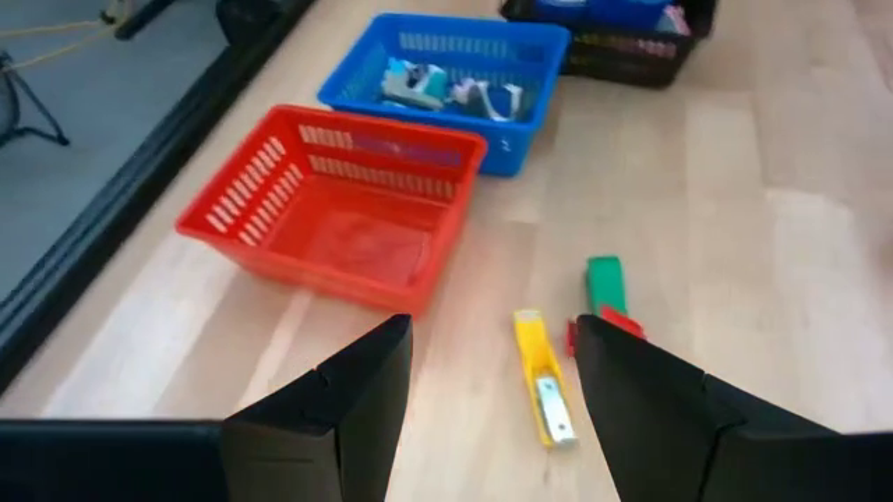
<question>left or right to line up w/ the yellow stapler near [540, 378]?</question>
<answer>It's right for the yellow stapler near [540, 378].</answer>
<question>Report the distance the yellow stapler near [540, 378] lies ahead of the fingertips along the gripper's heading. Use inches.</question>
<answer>4.1 in from the fingertips.</answer>
